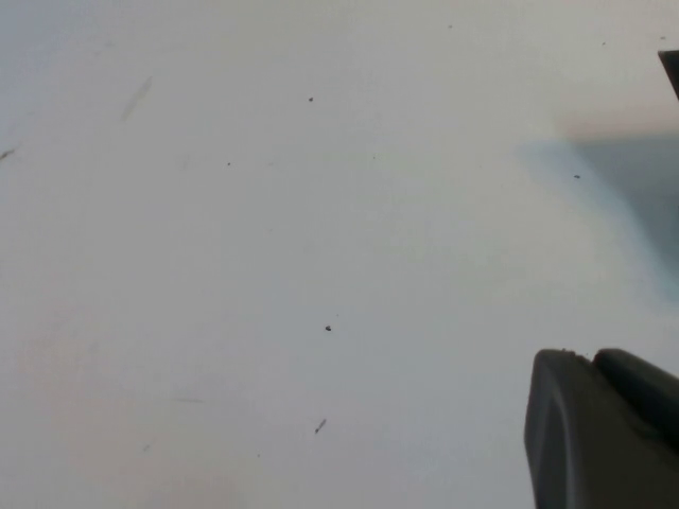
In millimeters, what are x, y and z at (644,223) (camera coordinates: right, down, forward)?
(146, -19, 305)

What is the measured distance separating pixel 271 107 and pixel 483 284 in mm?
209

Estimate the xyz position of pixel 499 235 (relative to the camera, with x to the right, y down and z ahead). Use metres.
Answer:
(0.080, -0.013, 0.312)

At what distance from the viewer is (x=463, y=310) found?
28.1 centimetres

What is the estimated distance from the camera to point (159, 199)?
370 mm

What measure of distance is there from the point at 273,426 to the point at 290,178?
16.2 centimetres

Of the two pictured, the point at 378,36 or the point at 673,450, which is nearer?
the point at 673,450

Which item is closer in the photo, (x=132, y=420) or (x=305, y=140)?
(x=132, y=420)

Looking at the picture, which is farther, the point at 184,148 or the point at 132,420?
the point at 184,148

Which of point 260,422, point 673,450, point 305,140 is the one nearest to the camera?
point 673,450

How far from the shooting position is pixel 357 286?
0.987ft

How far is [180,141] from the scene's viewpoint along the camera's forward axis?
0.41 meters

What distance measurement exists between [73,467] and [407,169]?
224 mm

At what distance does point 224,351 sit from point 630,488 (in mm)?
228

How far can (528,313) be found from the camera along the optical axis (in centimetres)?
27.4

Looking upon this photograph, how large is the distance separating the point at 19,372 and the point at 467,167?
0.25 meters

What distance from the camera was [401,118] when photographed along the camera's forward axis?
400mm

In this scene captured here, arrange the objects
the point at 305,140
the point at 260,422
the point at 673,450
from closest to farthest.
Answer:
1. the point at 673,450
2. the point at 260,422
3. the point at 305,140

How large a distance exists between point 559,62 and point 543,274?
0.20 meters

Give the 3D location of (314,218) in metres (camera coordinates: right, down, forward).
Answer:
(-0.011, -0.024, 0.341)

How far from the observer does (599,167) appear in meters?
0.34

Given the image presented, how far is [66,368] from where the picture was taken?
288 mm

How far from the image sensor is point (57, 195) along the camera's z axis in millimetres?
385
